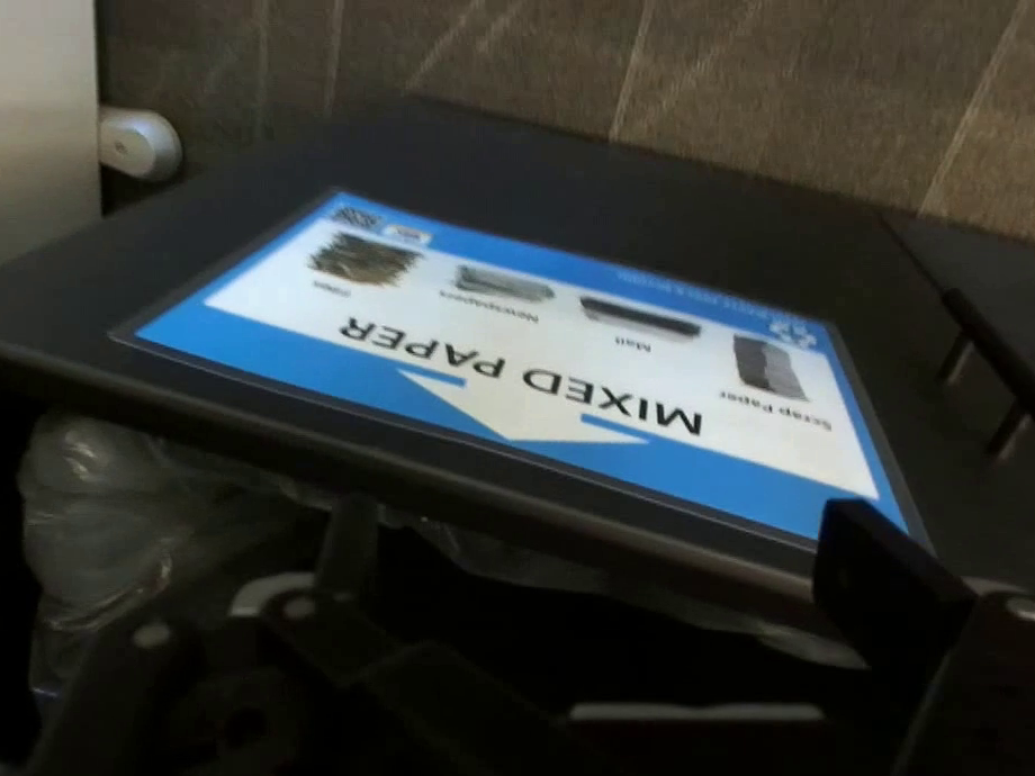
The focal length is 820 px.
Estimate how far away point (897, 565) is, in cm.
12.9
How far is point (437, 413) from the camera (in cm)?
29.3
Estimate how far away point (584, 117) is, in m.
0.835
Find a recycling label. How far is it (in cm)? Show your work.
Location: (617, 372)
Opposite edges: (233, 265), (874, 446)
Size in pixels = √((874 − 233)² + (446 − 265)²) = 666 px
Actual size ≈ 28.1 cm
Depth = focal length × actual size ÷ size in pixels = 820 × 28.1 ÷ 666 = 34.6 cm
